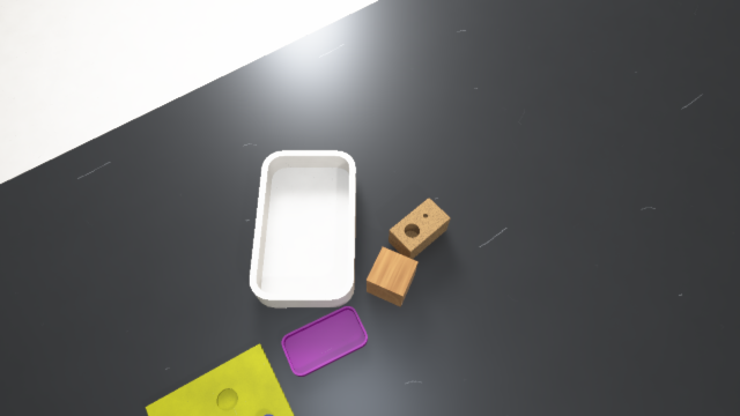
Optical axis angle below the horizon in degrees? Approximately 63°.
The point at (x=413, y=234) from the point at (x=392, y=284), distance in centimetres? Approximately 8.4 centimeters.
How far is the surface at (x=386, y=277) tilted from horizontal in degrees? Approximately 0°.
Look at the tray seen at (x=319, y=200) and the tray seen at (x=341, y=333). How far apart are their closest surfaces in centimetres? Approximately 0.5 centimeters.
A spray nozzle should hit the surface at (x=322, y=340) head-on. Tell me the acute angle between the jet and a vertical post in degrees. Approximately 0°.
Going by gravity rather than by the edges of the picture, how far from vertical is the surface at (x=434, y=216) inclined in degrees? Approximately 89°.
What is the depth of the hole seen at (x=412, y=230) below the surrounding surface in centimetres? Approximately 2.1 centimeters.
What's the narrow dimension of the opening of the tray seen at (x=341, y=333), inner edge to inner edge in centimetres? Approximately 4.4 centimeters.
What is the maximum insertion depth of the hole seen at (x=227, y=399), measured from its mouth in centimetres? Approximately 0.4 centimeters.
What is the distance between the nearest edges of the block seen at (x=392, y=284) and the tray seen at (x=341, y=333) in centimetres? Approximately 2.7 centimeters.
